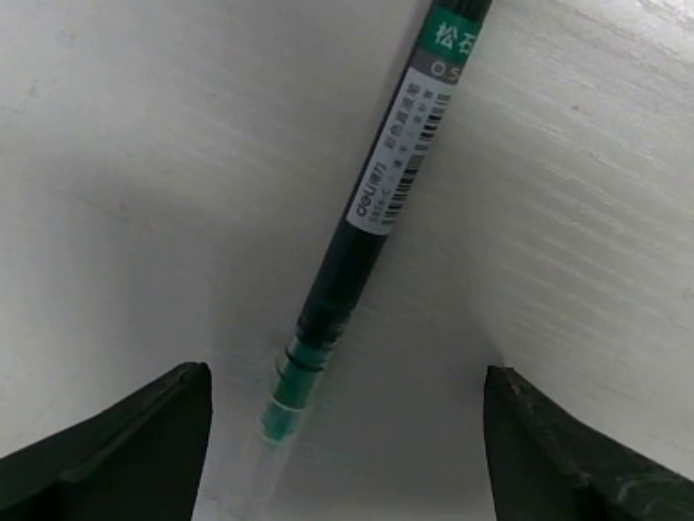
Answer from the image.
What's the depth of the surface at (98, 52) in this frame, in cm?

13.1 centimeters

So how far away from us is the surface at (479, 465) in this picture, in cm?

15.8 centimeters

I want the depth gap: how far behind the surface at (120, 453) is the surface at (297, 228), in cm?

4.2 centimeters

